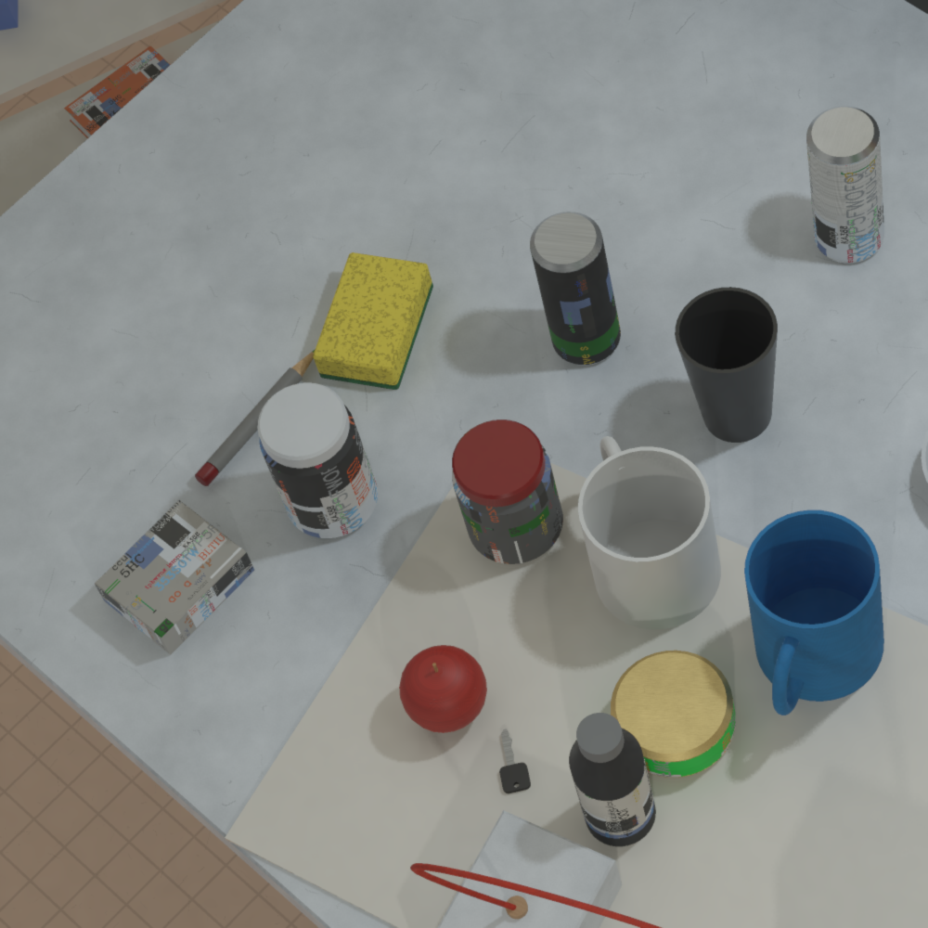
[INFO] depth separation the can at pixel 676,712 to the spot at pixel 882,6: 0.33m.
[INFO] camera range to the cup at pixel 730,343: 2.07m.
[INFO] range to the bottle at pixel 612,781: 1.86m.
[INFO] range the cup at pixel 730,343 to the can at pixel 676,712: 0.29m.
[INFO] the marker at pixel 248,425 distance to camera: 2.15m.
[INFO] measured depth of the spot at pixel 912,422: 2.08m.
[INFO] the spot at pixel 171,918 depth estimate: 2.86m.
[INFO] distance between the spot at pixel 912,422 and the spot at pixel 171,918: 1.12m.
